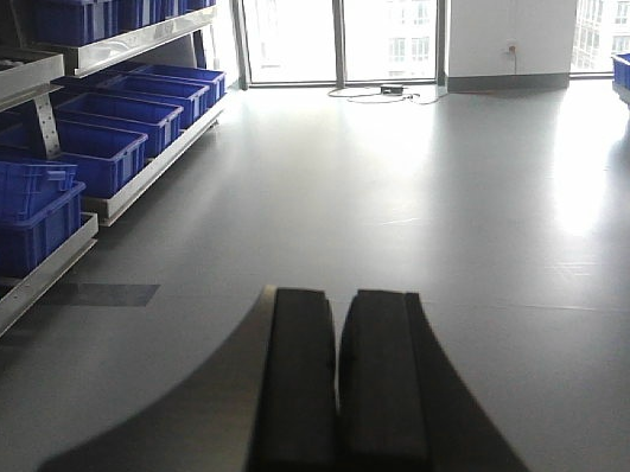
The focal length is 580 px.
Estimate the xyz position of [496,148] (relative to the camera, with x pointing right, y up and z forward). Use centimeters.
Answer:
(96.2, 46.3, 307.2)

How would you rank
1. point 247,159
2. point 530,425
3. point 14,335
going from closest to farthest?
point 530,425
point 14,335
point 247,159

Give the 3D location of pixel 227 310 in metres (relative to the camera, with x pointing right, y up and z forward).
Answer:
(-0.276, -0.233, 1.874)

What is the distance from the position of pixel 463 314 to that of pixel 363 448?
1.754 m

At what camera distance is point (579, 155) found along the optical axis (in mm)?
2980

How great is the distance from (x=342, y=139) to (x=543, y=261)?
1.681m

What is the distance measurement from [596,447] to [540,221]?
1184 millimetres

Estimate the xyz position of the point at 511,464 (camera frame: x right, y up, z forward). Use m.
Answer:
(0.025, -0.029, 0.078)

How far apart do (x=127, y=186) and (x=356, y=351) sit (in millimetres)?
2178

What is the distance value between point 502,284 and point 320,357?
1.916 m

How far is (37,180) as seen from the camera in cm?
168.5

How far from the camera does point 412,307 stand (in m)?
0.115

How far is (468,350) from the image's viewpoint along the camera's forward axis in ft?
5.333

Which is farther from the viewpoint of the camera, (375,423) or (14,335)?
(14,335)

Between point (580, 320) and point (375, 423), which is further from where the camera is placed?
point (580, 320)

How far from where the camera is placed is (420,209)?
8.194ft

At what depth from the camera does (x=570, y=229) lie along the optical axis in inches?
88.68

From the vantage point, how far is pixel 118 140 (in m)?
2.168

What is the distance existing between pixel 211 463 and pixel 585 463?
4.638 ft

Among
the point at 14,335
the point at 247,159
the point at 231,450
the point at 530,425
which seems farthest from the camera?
the point at 247,159

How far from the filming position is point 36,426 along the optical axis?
4.811 feet

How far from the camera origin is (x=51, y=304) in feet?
6.245

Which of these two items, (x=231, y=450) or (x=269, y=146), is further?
(x=269, y=146)
